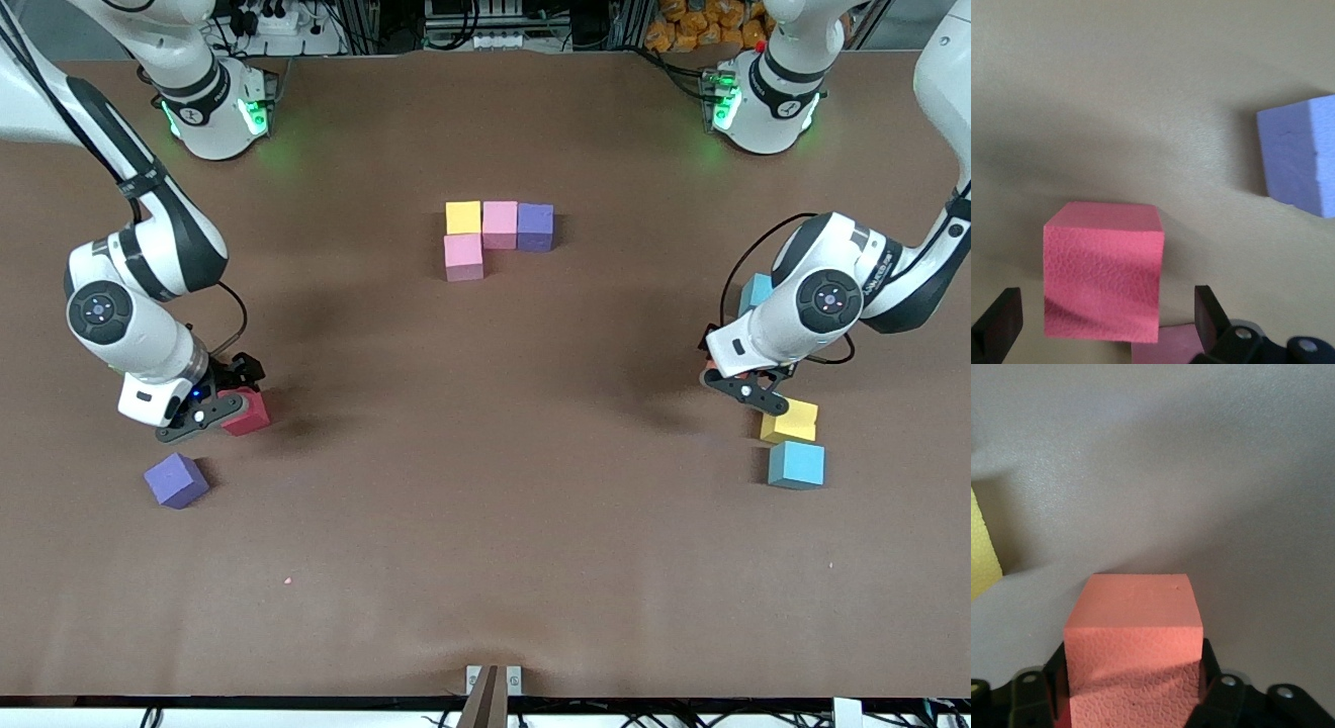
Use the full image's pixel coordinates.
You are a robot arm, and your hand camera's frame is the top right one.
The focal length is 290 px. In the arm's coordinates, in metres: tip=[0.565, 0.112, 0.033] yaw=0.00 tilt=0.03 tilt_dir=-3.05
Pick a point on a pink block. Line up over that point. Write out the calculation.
Pink block: at (1168, 346)
Going straight down, the gripper lands at: (1109, 289)
Error right in the image ≈ 0.036 m
Error up in the image ≈ -0.050 m
Image right, in the arm's axes = (cos(yaw), sin(yaw)) = (cos(0.00), sin(0.00)) = (1.000, 0.000)
Image up, in the arm's axes = (-sin(yaw), cos(yaw)) = (0.000, 1.000)
Move = error right × image right + error up × image up = 0.036 × (1.000, 0.000) + (-0.050) × (0.000, 1.000) = (0.036, -0.050) m
New position = tip + move = (0.565, 0.112) + (0.036, -0.050) = (0.601, 0.062) m
Length of the move = √(0.036² + (-0.050)²) = 0.062 m
Lined up before the move (within 0.02 m)? 0.062 ≥ 0.02, so no
